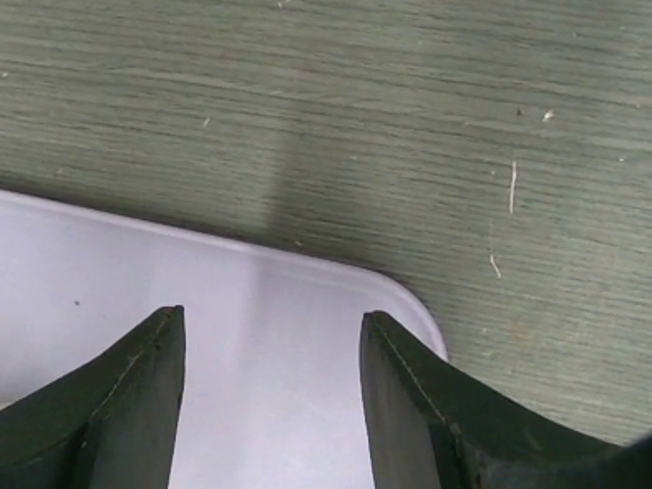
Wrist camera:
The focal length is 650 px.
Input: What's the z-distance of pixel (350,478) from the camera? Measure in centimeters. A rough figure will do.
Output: 24 centimeters.
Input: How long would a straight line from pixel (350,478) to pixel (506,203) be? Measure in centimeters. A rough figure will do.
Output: 11 centimeters.
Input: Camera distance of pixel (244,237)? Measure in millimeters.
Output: 230 millimeters.
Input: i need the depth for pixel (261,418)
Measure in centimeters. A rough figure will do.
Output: 24 centimeters.
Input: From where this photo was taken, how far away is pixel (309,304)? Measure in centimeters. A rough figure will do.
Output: 23 centimeters.
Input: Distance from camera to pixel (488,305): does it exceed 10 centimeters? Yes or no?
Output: Yes.
